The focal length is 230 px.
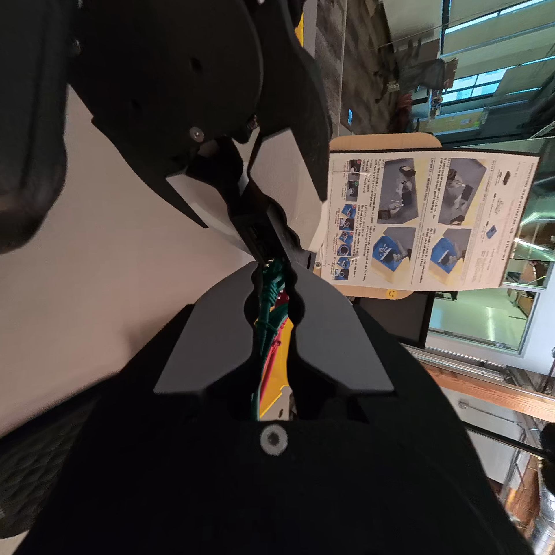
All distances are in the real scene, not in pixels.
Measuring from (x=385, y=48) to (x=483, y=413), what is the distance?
21.172 ft

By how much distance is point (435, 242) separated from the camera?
1.624 feet

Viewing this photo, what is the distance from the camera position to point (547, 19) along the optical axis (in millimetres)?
3561

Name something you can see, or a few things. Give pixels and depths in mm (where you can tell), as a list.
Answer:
- green ethernet cord (271, 288)
- printed instruction sheet (420, 225): 488 mm
- red cord (270, 357)
- switch (255, 222): 128 mm

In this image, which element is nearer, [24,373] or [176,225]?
[24,373]

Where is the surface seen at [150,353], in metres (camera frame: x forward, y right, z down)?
(0.074, -0.040, 0.024)

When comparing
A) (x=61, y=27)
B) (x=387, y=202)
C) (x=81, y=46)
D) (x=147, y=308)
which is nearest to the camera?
(x=61, y=27)

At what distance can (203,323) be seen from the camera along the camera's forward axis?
8.6 cm

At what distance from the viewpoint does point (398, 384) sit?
6.5 centimetres

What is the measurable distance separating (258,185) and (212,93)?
0.041m

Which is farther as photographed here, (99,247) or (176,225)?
(176,225)

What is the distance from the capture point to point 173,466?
4.6 cm

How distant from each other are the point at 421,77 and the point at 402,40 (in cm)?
86.7

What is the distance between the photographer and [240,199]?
0.137 metres

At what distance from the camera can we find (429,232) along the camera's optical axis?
490 millimetres

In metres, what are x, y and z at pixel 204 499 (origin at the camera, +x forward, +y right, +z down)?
(0.042, -0.013, 0.040)

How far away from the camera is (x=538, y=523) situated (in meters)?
2.770
